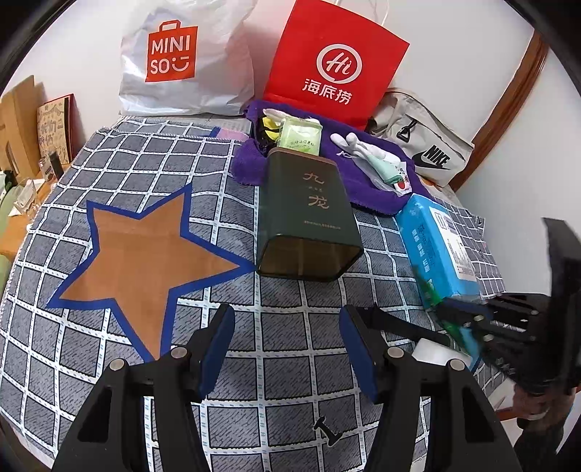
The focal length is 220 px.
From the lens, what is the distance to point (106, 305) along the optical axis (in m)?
0.134

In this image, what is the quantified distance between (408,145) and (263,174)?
0.385 metres

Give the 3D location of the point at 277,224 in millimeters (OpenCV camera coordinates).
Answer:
(-7, -19, 156)

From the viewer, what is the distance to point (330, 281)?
0.713 feet

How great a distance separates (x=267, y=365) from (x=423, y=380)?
121 millimetres

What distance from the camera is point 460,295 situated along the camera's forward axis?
198mm

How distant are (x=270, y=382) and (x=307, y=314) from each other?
67 millimetres

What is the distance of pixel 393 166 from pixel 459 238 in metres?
0.159

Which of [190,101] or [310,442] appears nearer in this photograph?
[310,442]

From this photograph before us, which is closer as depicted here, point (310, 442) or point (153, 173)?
point (310, 442)

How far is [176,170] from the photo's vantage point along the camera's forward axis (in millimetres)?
235

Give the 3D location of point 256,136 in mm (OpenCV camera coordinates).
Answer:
(-42, -158, 276)

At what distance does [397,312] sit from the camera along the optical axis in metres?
0.222

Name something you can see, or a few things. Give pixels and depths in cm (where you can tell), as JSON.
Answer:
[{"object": "pale green packet", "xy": [301, 136], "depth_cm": 25.7}, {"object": "small strawberry-print sachet", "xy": [401, 185]}, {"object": "orange star", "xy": [145, 254], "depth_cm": 16.9}, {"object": "white-and-mint soft toy", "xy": [374, 156], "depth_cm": 33.7}]

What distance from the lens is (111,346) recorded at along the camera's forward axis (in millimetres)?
119

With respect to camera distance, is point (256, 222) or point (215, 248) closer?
point (215, 248)

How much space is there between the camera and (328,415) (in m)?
0.143

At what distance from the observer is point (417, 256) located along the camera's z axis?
0.864ft
